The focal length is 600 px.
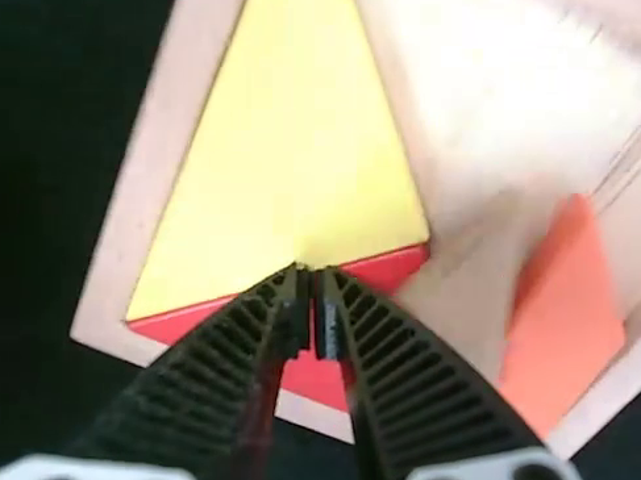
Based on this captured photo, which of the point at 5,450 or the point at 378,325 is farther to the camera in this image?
the point at 5,450

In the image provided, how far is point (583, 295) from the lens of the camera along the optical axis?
0.398 ft

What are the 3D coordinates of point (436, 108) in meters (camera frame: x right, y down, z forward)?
(0.021, -0.024, 0.108)

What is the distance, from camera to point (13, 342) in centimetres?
14.8

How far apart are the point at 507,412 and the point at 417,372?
0.016m

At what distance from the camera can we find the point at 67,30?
4.23 inches

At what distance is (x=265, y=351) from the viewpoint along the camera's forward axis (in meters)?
0.102

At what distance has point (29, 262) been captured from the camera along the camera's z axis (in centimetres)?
13.5

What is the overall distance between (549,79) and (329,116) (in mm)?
40

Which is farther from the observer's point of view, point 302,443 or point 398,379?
point 302,443

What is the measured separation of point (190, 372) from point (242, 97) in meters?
0.048

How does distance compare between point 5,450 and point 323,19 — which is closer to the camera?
point 323,19

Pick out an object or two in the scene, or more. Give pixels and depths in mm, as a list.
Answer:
- large triangle (284, 161): 113 mm

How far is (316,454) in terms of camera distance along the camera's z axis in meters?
0.161

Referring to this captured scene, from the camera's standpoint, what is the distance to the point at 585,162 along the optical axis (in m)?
0.112

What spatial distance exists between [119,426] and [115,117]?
0.058 metres

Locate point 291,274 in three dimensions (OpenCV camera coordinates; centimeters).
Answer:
(-0.6, 0.7, 11.9)

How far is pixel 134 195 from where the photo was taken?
0.118 m
